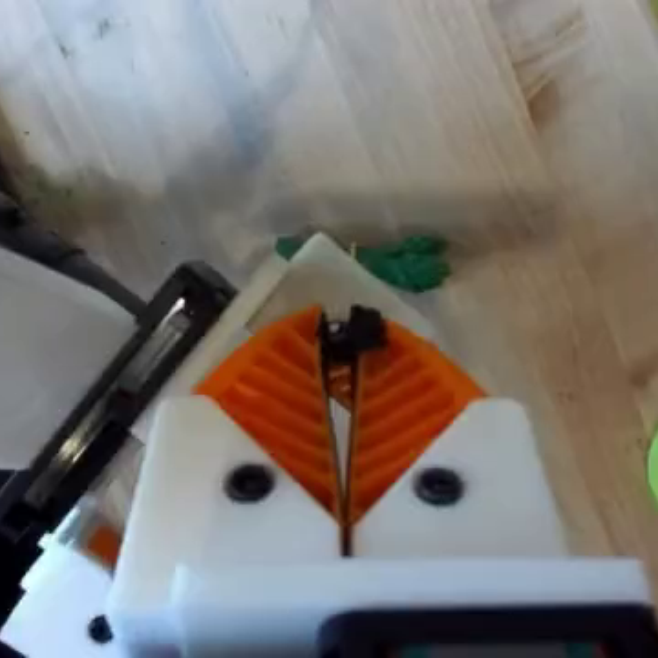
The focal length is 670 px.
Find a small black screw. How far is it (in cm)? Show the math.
Position in the image: (437, 481)
Opposite edges: (413, 487), (463, 487)
Apparent size = 463 - 413 = 50 px
True size: about 1.0 cm
Distance = focal length * true size / apparent size = 670 * 1.0 / 50 = 13.4 cm
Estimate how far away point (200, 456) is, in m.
0.145
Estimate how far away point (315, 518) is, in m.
0.131
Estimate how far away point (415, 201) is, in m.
0.393
